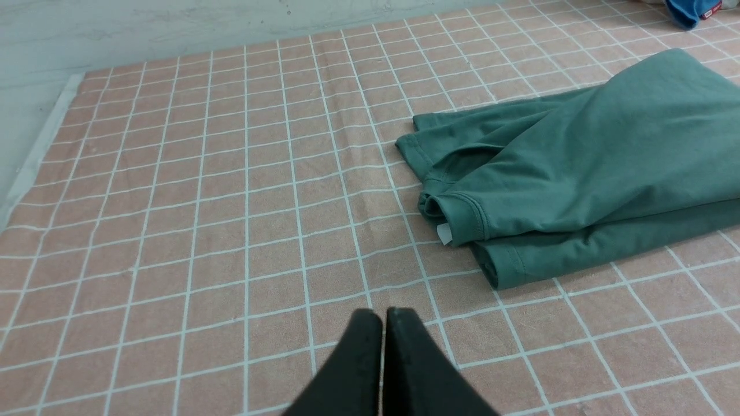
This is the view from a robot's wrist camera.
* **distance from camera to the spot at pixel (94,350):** 0.394 m
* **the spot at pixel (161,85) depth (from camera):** 0.708 m
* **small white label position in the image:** (443,234)
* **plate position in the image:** plate not visible
